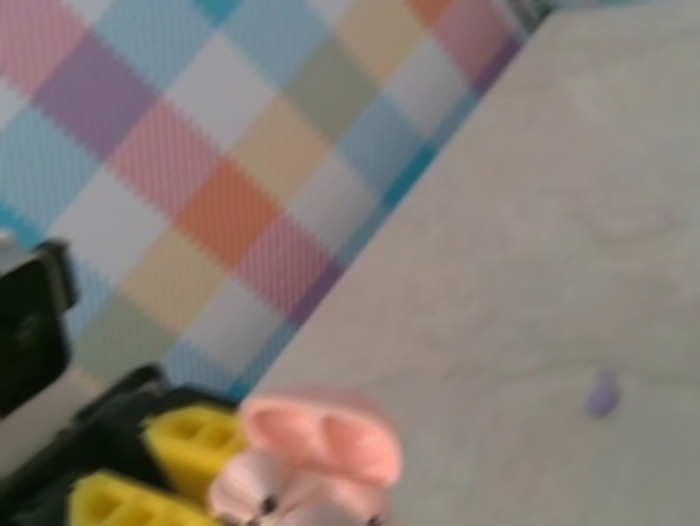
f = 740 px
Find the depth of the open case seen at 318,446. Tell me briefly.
About 18.3 cm.
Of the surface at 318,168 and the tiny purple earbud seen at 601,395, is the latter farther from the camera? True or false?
False.
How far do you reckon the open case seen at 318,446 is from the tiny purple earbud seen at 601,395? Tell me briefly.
Approximately 33.7 cm.
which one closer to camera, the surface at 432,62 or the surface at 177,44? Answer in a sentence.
That would be the surface at 177,44.
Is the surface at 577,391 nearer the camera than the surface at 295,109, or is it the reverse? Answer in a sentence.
It looks like the surface at 577,391 is nearer.
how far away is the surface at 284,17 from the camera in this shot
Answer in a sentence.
It's roughly 75.7 cm from the lens.
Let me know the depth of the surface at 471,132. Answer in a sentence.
It's roughly 78.8 cm from the lens.
